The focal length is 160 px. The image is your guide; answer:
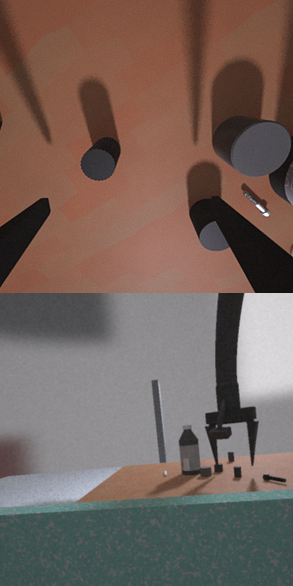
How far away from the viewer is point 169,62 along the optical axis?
4.15 inches

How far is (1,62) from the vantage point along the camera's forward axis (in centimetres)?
10.1

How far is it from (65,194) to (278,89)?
17.1 cm

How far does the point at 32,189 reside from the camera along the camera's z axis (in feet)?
0.41

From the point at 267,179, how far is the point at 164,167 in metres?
0.08

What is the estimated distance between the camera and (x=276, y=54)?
10.7cm

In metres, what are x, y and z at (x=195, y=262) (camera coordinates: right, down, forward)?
(0.046, 0.109, 0.154)

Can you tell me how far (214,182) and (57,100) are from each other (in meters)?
0.13

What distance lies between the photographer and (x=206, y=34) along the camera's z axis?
0.10 metres

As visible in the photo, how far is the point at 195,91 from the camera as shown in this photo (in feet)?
0.36

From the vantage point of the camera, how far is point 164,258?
0.495 feet

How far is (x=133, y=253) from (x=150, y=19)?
179mm

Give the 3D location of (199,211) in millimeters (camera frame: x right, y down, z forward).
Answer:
(40, 49, 125)

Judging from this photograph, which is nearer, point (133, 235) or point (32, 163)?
point (32, 163)

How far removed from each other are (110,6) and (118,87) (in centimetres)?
4.3

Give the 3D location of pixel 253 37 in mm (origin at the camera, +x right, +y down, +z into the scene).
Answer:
(66, -66, 104)

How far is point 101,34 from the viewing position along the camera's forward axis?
0.327 feet

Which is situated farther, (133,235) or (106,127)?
(133,235)

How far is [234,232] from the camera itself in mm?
78

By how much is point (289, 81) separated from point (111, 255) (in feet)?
0.64
